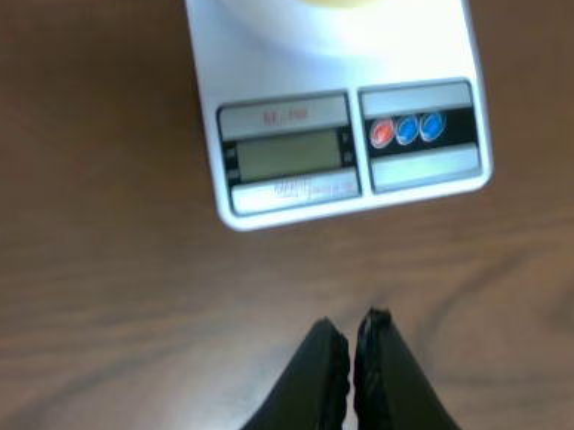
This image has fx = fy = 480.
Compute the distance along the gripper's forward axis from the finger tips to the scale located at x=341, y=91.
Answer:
0.175 metres
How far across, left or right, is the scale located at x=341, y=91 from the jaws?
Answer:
0.007 metres left
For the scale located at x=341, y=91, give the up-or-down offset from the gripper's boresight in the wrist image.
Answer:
0.003 metres up
